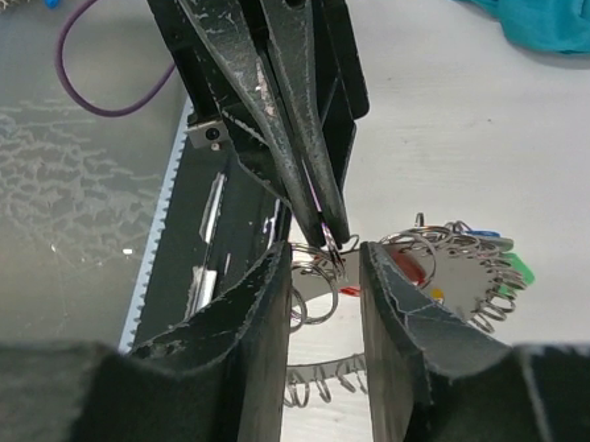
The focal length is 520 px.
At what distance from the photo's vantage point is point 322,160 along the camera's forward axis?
0.156 meters

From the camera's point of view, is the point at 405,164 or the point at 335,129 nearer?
the point at 335,129

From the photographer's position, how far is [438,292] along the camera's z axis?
7.57 inches

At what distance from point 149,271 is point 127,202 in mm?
82

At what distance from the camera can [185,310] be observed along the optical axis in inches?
18.71

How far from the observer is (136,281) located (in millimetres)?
500

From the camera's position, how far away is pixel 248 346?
7.9cm

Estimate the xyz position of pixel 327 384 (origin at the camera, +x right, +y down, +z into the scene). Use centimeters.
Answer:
(2.7, 13.1, 42.1)

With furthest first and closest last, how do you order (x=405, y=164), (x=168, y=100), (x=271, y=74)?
1. (x=168, y=100)
2. (x=405, y=164)
3. (x=271, y=74)

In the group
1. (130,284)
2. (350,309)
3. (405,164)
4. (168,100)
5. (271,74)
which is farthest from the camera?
(168,100)

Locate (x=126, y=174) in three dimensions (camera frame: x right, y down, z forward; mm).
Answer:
(-176, -49, 550)

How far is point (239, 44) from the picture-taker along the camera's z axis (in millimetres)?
166

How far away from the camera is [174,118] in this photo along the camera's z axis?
22.07 inches

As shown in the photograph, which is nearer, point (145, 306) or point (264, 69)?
point (264, 69)

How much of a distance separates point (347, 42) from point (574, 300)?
0.986ft

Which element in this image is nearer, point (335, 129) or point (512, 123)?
point (335, 129)

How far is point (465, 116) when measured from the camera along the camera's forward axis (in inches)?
18.49

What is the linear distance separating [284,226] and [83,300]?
205 millimetres

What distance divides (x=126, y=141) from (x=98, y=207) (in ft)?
0.256

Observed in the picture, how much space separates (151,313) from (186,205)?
0.107 meters

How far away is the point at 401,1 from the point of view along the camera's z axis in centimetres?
53.8

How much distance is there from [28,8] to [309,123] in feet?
2.298

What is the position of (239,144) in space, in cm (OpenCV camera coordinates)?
(-2.2, -3.1, 20.6)
